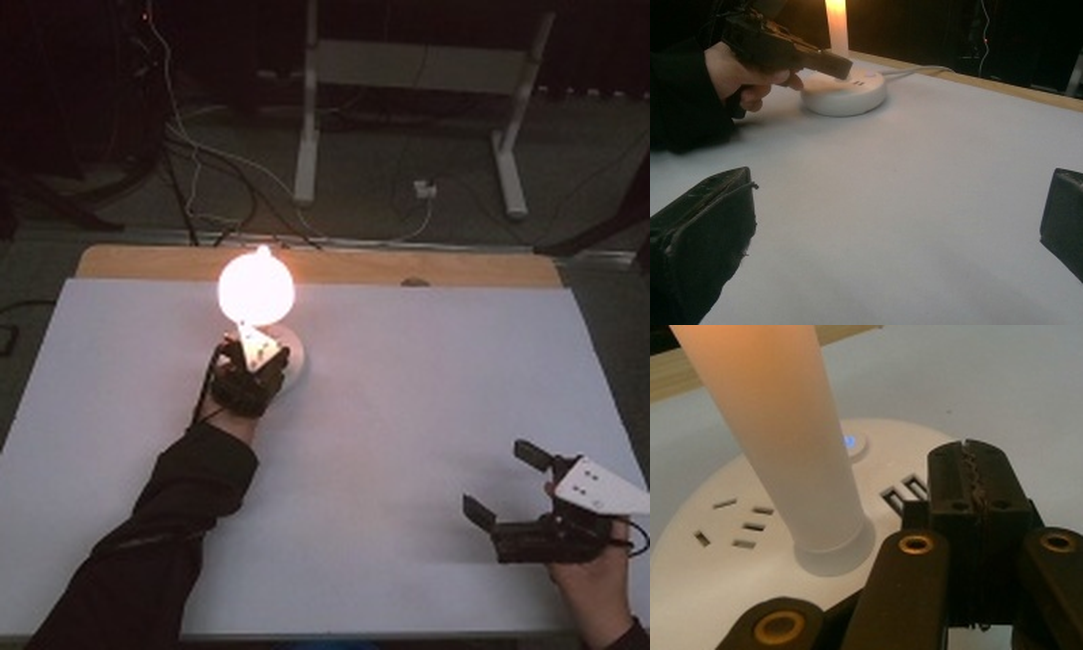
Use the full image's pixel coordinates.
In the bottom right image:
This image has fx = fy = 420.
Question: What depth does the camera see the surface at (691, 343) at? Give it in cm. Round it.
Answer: 7

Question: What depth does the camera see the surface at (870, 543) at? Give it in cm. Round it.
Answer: 13

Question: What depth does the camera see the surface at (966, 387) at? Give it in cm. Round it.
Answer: 22

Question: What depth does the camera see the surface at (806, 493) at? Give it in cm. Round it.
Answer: 10

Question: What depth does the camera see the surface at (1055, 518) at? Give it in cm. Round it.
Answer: 16

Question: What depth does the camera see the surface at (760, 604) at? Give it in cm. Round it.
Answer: 6

